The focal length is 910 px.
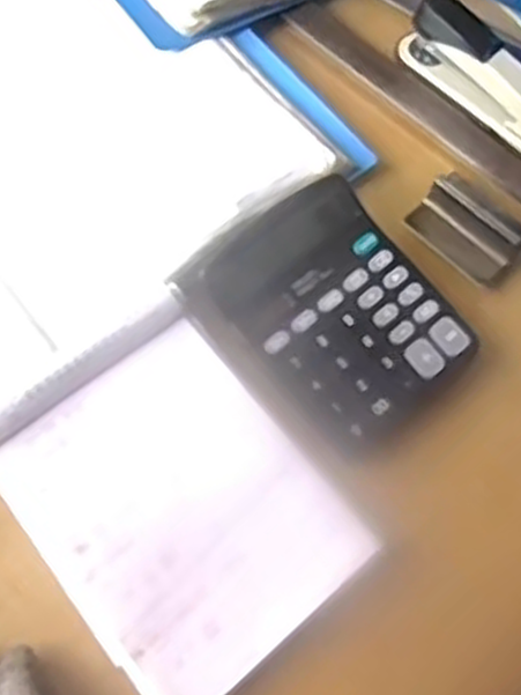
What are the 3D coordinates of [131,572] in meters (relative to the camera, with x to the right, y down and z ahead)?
(-0.067, 0.115, 0.489)

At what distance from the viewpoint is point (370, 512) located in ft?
1.69

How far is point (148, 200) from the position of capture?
593mm

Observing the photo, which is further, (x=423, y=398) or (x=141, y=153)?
(x=141, y=153)

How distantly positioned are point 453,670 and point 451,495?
0.09 metres

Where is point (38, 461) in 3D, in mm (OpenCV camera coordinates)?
(-123, 62, 519)

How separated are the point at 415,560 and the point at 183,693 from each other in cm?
14.0

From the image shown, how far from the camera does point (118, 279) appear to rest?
22.20 inches

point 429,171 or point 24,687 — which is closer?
point 24,687

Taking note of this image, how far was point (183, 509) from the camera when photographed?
503 millimetres

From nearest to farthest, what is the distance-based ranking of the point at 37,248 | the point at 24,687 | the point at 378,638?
1. the point at 24,687
2. the point at 378,638
3. the point at 37,248

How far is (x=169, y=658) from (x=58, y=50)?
1.364 ft

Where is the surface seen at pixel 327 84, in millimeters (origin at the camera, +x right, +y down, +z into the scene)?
(50, -197, 666)

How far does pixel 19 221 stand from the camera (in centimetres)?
59.4

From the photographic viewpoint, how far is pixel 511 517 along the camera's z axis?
0.53 meters

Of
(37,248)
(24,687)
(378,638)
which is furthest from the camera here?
(37,248)

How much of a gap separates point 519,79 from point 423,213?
0.11 metres

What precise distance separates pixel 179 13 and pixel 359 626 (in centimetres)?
43.3

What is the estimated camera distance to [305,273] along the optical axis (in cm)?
54.7

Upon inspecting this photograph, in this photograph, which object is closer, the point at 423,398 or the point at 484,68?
the point at 423,398

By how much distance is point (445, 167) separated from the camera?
0.63 meters

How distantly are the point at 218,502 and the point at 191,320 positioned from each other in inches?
4.27

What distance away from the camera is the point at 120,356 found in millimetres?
539
